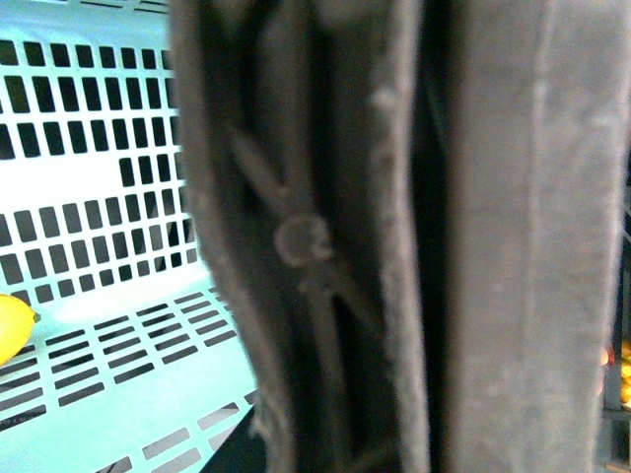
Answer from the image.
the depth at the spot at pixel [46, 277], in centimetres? Approx. 27.2 cm
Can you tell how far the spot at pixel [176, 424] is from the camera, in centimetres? Approx. 22.3 cm
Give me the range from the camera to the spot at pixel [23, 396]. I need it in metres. Approx. 0.233 m
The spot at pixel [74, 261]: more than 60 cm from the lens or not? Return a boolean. False
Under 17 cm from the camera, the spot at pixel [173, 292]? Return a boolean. False
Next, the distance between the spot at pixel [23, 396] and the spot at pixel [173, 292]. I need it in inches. Approx. 4.7 in
